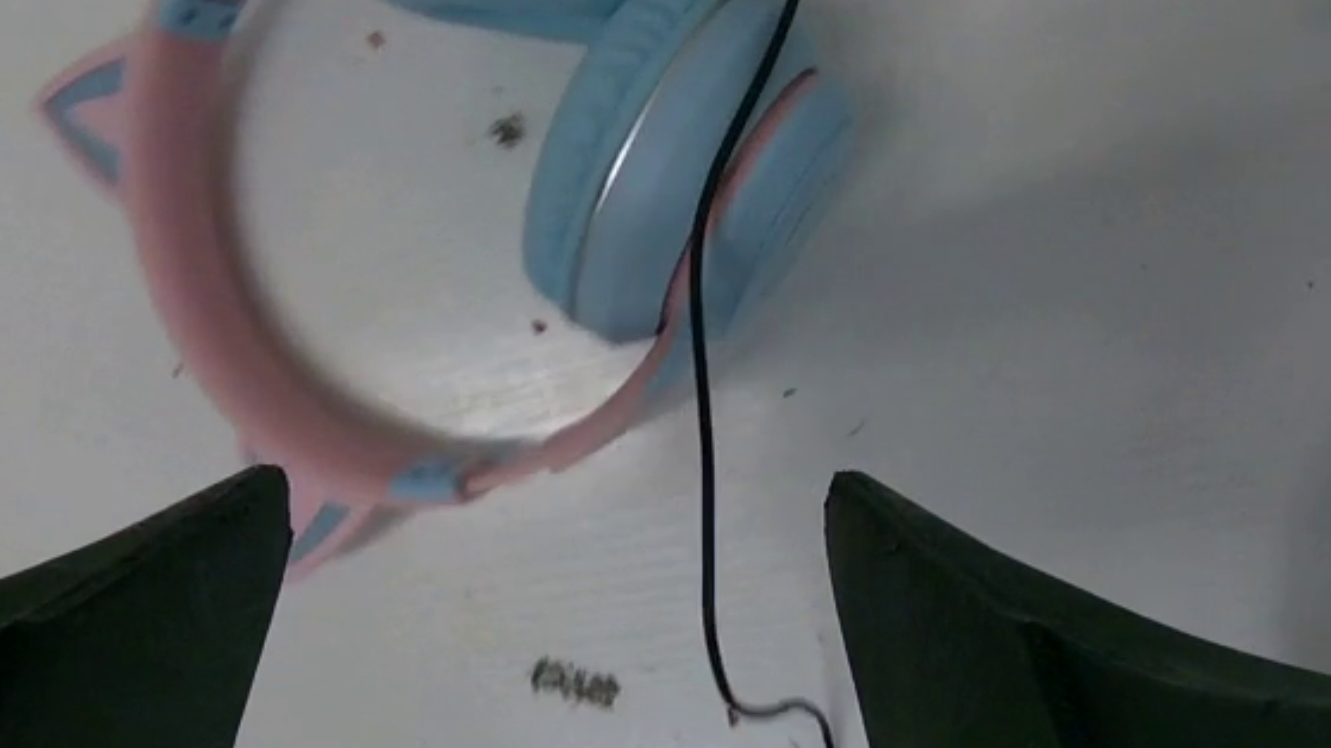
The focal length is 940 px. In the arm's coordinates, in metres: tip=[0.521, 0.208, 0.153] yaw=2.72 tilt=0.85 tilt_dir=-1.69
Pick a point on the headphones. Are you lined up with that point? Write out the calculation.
Headphones: pixel (629, 153)
Spot straight below the gripper: (712, 410)
Error right in the picture ~ 0.000 m
Error up in the picture ~ 0.059 m
Picture right, in the arm's axes = (cos(yaw), sin(yaw)) = (cos(2.72), sin(2.72)) = (-0.912, 0.409)
Picture up, in the arm's axes = (-sin(yaw), cos(yaw)) = (-0.409, -0.912)
Move = error right * picture right + error up * picture up = 0.000 * (-0.912, 0.409) + 0.059 * (-0.409, -0.912) = (-0.024, -0.054) m
New position = tip + move = (0.521, 0.208) + (-0.024, -0.054) = (0.497, 0.154) m
Distance to move = sqrt((-0.024)**2 + (-0.054)**2) = 0.059 m
Lined up (within 0.02 m)? 0.059 >= 0.02, so no
